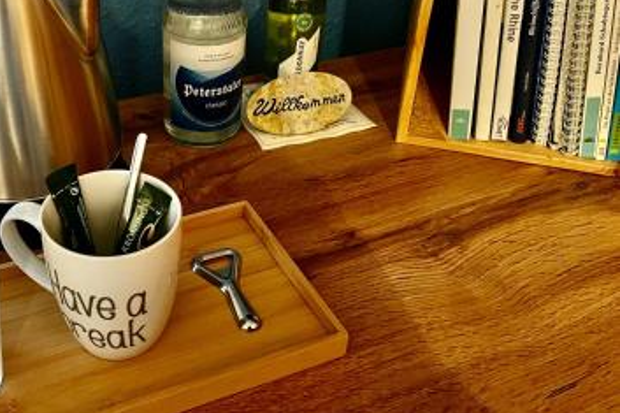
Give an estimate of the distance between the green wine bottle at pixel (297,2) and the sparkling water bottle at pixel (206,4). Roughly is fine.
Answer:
3 inches
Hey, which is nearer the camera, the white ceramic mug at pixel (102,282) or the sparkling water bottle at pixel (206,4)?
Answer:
the white ceramic mug
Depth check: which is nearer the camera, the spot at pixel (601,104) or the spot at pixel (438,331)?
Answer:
the spot at pixel (438,331)
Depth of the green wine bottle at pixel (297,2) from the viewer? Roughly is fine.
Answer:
42 inches
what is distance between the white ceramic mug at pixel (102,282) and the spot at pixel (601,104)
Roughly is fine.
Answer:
19 inches
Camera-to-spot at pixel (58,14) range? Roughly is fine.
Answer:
35 inches
